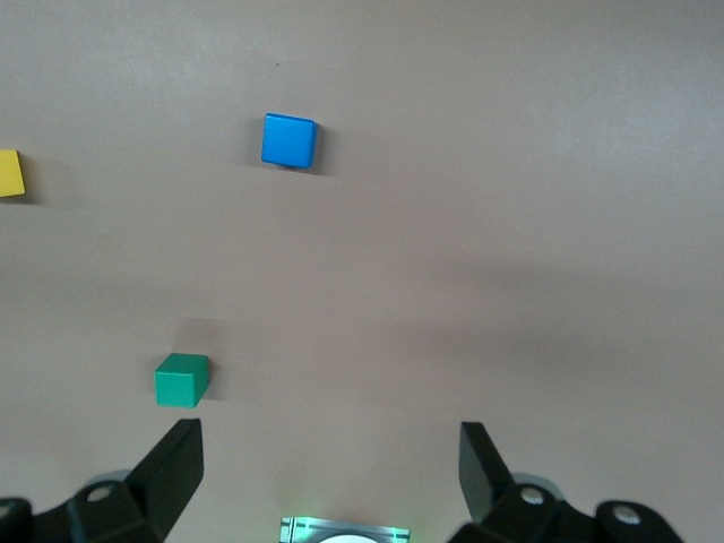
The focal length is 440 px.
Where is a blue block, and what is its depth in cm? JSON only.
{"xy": [290, 136], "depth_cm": 45.4}
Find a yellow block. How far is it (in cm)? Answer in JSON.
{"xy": [11, 175], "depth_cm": 49.4}
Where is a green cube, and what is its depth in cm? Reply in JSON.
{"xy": [182, 376], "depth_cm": 53.5}
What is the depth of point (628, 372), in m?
0.593
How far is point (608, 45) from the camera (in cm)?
47.7
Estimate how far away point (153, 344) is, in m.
0.575
